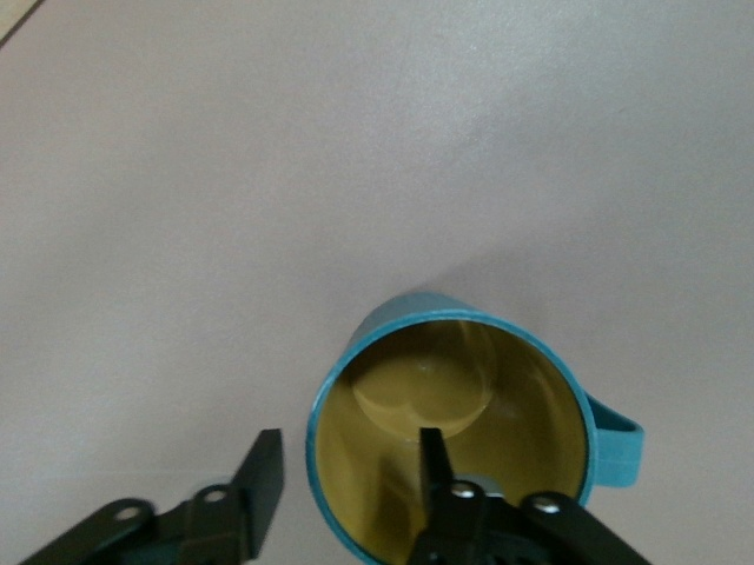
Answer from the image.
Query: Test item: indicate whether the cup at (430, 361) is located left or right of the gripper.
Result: Confirmed: right.
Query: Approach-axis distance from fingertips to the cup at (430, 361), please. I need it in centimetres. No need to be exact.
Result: 5 centimetres along the approach axis.
